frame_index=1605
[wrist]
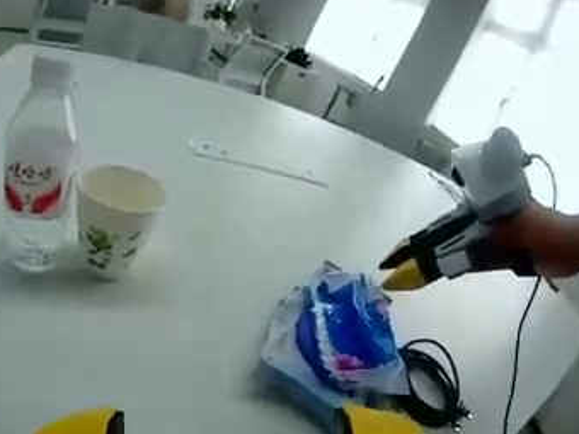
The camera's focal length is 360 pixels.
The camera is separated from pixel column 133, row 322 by 0.255 meters.
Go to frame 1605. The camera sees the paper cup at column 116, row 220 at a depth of 0.242 meters.
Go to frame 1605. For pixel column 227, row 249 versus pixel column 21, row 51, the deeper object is pixel column 21, row 51.
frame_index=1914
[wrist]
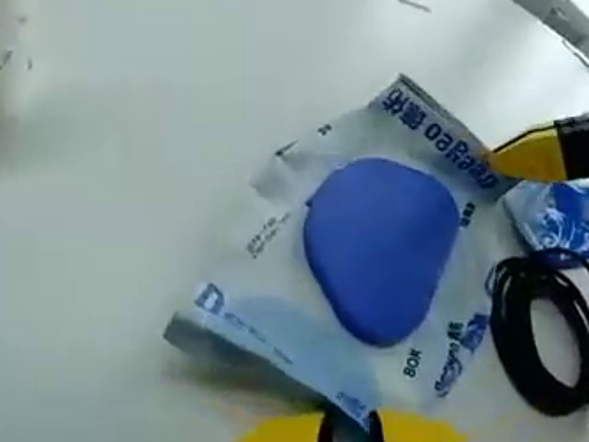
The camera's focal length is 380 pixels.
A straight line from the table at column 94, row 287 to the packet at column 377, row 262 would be 0.118 meters long.
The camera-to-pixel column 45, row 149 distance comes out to 0.150 meters.
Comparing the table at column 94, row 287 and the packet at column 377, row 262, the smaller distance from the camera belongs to the table.
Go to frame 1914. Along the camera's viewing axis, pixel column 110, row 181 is 0.153 meters out.
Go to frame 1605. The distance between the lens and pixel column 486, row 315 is 0.627 meters.
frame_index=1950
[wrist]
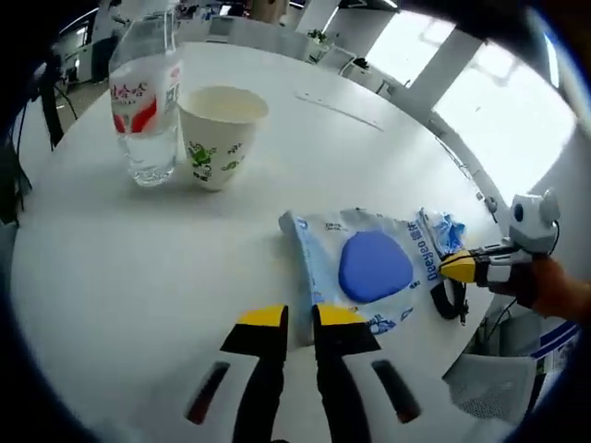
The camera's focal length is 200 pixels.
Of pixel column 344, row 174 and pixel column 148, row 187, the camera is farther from pixel column 344, row 174.
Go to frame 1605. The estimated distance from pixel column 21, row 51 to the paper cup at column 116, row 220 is 0.855 meters.
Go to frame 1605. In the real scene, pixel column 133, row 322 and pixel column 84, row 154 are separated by 0.281 meters, point to point.
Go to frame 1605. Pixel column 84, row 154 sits 0.420 meters from the camera.
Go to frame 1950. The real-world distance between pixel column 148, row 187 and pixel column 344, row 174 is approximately 0.246 meters.
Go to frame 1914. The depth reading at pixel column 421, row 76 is 0.304 meters.
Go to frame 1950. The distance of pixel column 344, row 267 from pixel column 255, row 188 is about 0.116 meters.
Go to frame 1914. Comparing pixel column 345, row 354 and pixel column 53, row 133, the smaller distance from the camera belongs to pixel column 345, row 354.
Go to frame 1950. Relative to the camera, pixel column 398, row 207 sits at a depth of 0.287 meters.
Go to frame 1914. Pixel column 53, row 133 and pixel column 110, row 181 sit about 0.047 meters from each other.
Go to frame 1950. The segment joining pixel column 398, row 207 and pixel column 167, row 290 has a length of 0.317 meters.
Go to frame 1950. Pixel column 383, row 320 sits 0.160 meters from the camera.
